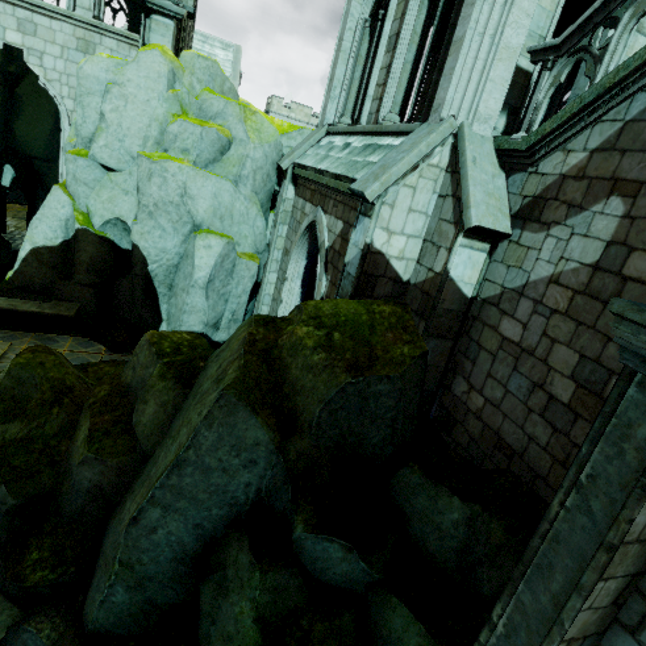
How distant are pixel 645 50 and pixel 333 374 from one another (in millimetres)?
5034

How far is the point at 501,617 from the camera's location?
3723 millimetres

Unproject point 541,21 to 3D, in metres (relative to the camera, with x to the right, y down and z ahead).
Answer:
(3.34, -4.60, 6.26)

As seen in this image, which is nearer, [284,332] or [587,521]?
[587,521]

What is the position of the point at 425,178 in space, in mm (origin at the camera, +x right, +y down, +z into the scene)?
(1686, -2370, 6803)

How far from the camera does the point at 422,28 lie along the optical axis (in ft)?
28.7

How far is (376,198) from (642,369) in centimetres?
474

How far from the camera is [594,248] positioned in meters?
4.97

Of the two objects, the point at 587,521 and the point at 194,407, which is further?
the point at 194,407

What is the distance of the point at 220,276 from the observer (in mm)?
12195

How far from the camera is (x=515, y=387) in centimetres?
584

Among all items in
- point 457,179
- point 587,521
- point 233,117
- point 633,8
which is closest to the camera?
point 587,521

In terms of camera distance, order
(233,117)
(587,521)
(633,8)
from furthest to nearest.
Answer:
(233,117), (633,8), (587,521)

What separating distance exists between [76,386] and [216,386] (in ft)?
11.6

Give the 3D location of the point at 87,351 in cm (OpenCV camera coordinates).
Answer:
(-659, 81, 1213)

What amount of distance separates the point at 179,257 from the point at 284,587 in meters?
9.80

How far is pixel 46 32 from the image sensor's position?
15284 mm

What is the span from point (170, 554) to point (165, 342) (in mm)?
3105

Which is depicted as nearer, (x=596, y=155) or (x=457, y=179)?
(x=596, y=155)

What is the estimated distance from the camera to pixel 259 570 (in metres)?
4.56

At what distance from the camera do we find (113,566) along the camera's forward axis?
5044 millimetres

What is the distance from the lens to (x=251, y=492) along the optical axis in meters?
4.96

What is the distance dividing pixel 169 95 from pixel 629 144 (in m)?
11.8
